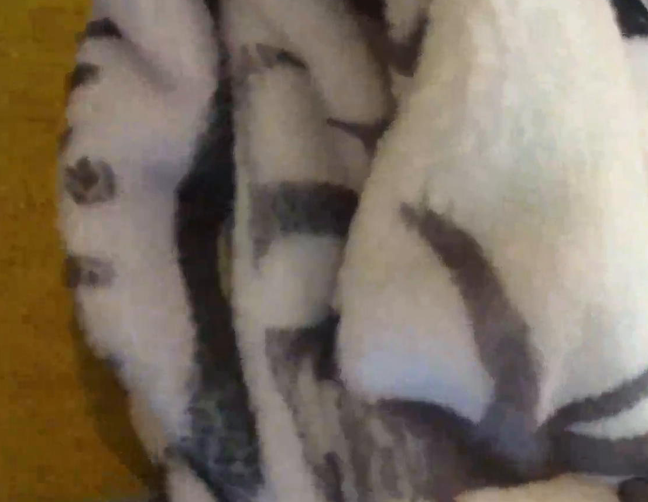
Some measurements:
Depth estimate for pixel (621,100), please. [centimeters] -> 8.3 cm
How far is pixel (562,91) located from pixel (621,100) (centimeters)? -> 1.4 cm
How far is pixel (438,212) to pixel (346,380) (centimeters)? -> 2.6 cm
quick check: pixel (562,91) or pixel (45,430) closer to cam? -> Pixel (562,91)
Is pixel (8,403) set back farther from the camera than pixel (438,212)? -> Yep
